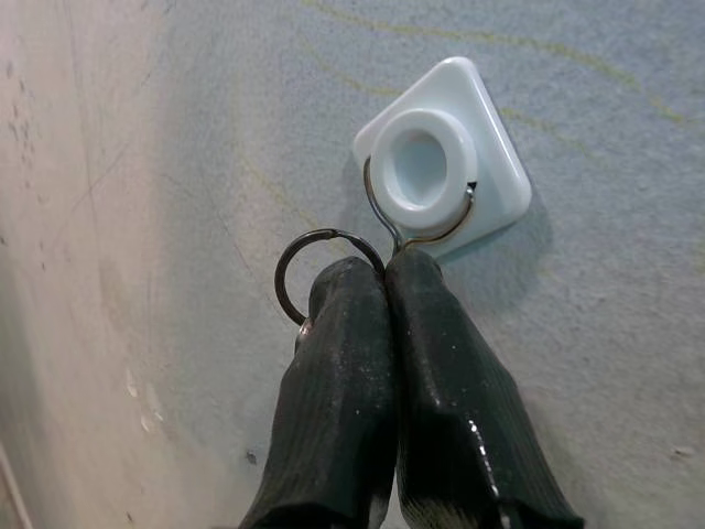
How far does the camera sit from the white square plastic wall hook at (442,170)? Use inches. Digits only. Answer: 4.2
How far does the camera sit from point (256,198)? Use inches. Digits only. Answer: 6.4
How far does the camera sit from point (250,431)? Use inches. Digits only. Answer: 7.1
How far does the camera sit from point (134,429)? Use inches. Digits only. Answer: 11.7
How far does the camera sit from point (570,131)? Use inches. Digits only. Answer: 3.6
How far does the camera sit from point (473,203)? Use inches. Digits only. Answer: 4.0
